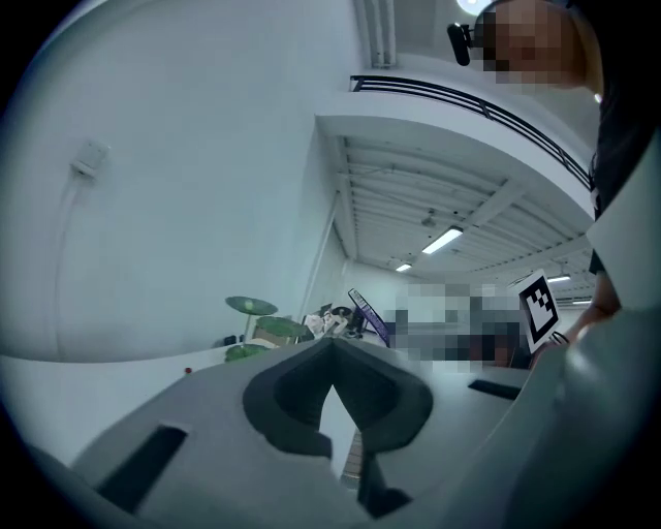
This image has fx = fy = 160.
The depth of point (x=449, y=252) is 3.32 meters.
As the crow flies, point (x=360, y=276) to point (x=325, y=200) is 4.44 meters.
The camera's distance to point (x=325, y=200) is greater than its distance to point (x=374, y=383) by 1.77 meters.
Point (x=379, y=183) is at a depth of 2.02 meters.
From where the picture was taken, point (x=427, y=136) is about 0.91 meters away.
